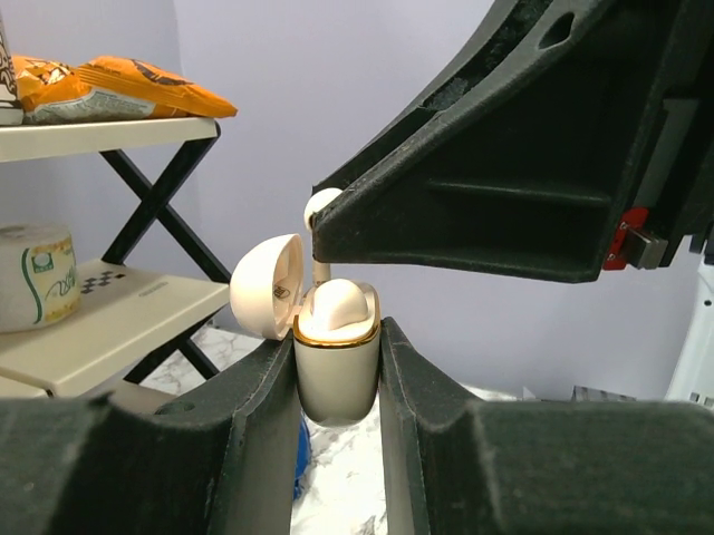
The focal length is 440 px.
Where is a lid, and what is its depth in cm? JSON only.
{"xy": [268, 288], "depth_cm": 10.3}
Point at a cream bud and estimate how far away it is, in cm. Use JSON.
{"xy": [324, 204], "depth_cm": 12.8}
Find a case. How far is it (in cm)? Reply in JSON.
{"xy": [335, 390], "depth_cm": 10.6}
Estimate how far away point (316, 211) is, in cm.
12.7
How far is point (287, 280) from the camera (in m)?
0.131
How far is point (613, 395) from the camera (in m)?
0.710
